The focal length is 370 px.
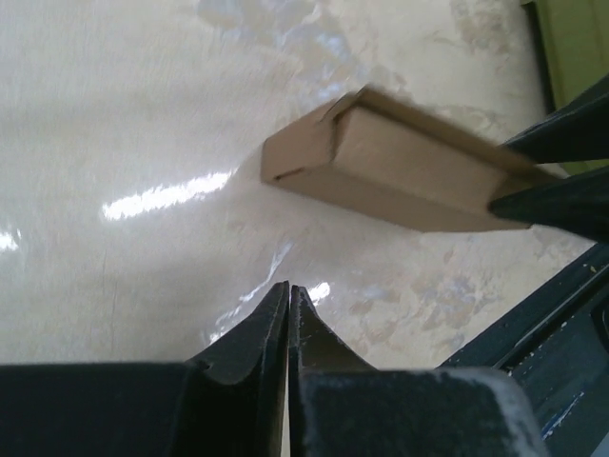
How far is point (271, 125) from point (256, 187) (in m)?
0.04

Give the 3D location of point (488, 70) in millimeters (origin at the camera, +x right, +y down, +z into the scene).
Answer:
(161, -145, 333)

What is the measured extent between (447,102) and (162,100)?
0.726 ft

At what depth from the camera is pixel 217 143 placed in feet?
0.68

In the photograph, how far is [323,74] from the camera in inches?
9.71

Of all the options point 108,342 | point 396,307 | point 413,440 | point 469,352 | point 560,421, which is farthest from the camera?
point 560,421

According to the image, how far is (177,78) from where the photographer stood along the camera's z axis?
0.20m

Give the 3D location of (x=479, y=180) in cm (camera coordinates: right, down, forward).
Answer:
(8.0, -2.4, 17.6)

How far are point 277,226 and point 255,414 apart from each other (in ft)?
0.55

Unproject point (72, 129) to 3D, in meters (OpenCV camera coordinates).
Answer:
(-0.113, -0.048, 0.175)

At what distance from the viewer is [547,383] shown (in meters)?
0.32

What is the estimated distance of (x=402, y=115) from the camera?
145 mm

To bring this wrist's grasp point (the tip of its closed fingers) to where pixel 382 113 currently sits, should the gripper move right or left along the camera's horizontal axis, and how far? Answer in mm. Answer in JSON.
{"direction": "right", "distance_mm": 36}

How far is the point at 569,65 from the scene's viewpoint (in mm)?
330

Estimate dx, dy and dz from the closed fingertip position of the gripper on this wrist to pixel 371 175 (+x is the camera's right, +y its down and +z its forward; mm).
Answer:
(34, -48, 7)

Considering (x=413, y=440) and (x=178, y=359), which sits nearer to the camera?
(x=413, y=440)

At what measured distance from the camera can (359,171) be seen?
15.2 centimetres

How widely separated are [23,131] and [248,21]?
138 mm

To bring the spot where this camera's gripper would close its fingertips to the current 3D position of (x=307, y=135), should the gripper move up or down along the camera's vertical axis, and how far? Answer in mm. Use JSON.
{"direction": "up", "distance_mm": 67}

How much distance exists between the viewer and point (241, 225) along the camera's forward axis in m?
0.21

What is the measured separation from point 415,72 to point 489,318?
204 millimetres

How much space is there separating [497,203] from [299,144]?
10.1 cm

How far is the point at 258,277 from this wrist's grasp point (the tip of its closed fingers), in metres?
0.07

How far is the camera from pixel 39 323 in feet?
0.53

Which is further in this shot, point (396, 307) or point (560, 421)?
point (560, 421)

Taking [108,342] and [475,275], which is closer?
[108,342]

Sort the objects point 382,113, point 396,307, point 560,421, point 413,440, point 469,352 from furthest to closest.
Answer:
point 560,421
point 469,352
point 396,307
point 382,113
point 413,440
